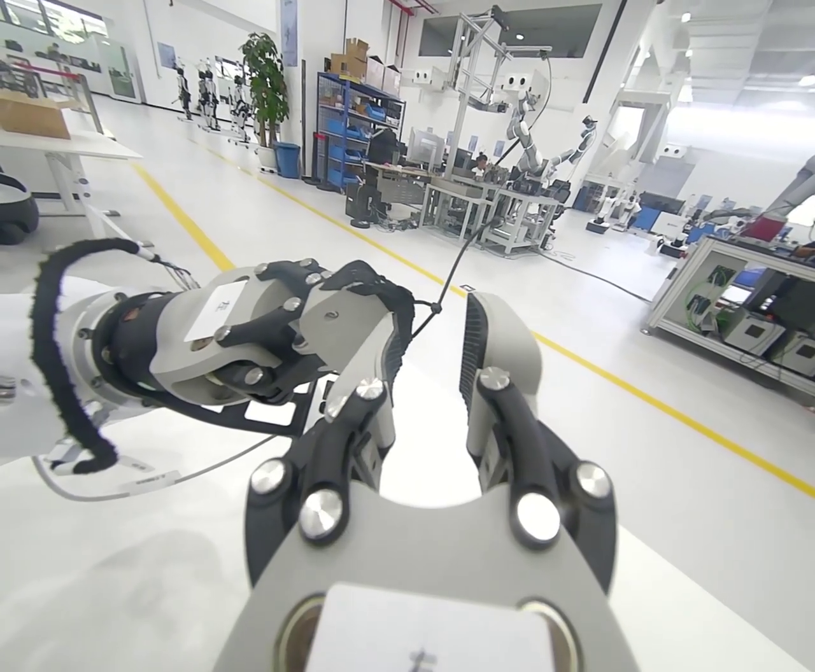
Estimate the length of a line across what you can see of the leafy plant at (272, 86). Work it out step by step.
Physical size ≈ 52.3 cm
Edge pixels: (251, 91), (285, 84)
Size in the image = √((285 - 251)² + (91 - 84)²) = 35 px
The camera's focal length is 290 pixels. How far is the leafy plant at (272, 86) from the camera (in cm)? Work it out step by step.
Depth = focal length · physical size / size in the image = 290 · 52.3 / 35 = 433.3 cm
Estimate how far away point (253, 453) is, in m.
0.359
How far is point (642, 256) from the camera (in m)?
5.273
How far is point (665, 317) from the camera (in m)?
2.630
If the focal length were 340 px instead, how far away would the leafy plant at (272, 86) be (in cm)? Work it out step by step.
Depth = focal length · physical size / size in the image = 340 · 52.3 / 35 = 508.1 cm
